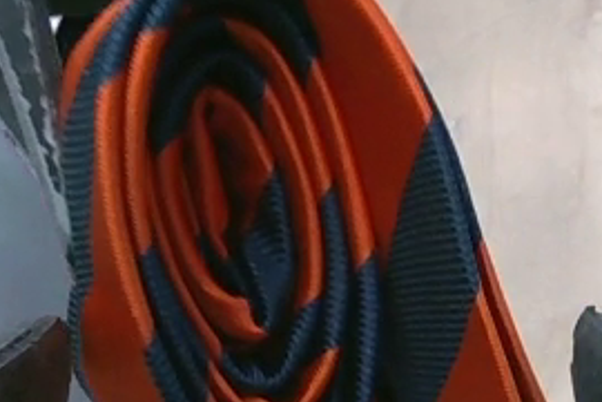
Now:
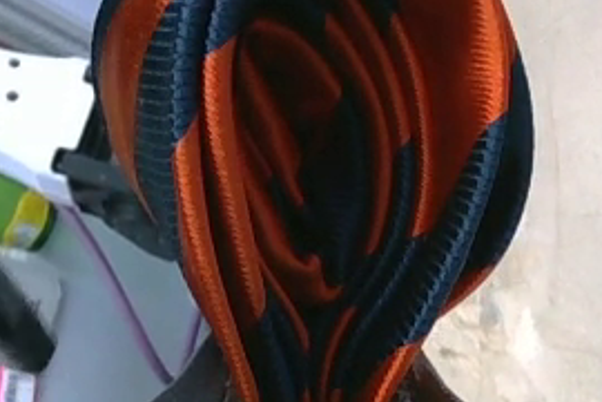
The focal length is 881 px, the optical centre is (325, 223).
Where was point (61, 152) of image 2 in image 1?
hidden
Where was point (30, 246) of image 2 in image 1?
out of view
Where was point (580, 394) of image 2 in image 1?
hidden
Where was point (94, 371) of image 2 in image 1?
out of view
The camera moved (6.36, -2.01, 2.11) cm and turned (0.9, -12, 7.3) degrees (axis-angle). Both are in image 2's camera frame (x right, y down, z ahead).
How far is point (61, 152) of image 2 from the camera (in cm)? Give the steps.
Same point in image 1: hidden, so can't triangulate
Depth by eye ≈ 41.4 cm
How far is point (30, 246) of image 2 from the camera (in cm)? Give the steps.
Same point in image 1: out of view, so can't triangulate
Depth by eye ≈ 84.4 cm
